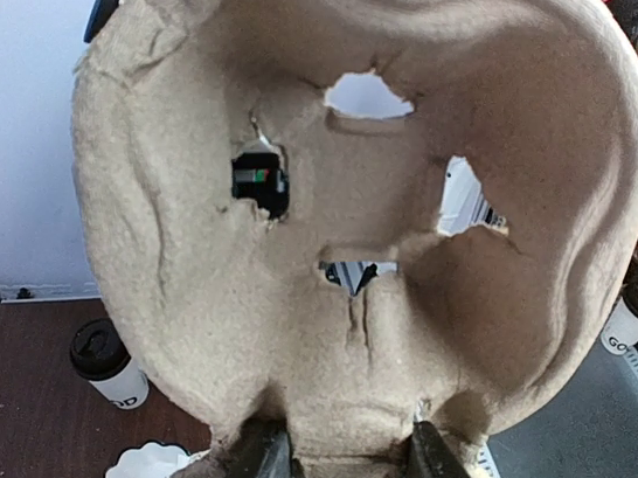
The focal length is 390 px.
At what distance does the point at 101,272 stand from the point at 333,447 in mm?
61

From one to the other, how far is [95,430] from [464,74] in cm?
58.0

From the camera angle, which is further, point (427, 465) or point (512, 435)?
point (512, 435)

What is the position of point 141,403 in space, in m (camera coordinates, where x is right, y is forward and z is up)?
(-0.249, 0.480, -0.228)

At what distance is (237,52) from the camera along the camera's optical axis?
63mm

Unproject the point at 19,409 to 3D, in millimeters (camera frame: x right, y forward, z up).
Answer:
(-456, 439, -254)

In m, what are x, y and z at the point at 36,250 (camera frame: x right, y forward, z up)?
(-0.526, 0.606, -0.022)

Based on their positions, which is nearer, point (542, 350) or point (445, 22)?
point (445, 22)

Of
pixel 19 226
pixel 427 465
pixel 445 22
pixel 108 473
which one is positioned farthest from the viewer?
pixel 19 226

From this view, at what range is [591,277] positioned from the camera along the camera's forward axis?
6.1cm

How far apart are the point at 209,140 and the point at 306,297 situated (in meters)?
0.046

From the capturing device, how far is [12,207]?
1.780 ft

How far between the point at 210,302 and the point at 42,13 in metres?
0.557

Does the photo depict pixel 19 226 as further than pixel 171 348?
Yes

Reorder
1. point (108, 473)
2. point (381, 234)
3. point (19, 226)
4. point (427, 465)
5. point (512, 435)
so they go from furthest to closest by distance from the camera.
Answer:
point (19, 226)
point (512, 435)
point (108, 473)
point (381, 234)
point (427, 465)

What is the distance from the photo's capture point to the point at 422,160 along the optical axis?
0.303 ft

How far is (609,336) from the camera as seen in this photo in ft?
1.749

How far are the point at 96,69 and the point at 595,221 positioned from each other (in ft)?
0.284

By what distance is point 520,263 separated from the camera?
7.6 cm

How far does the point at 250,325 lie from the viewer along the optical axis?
0.088 meters

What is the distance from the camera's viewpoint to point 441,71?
0.063 m

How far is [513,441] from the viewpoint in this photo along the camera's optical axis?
0.438 m

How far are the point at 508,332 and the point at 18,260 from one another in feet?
2.684
